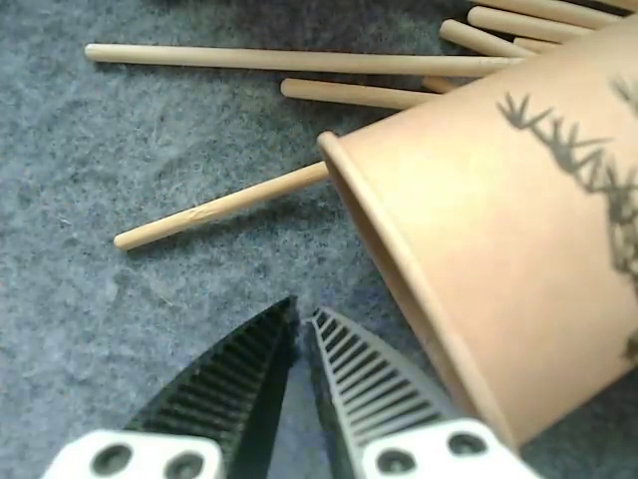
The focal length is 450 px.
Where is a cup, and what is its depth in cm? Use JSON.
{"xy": [498, 250], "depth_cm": 6.4}
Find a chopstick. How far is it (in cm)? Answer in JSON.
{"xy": [220, 205], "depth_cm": 13.6}
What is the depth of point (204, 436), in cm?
7.9
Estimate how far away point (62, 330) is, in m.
0.14
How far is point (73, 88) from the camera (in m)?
0.15
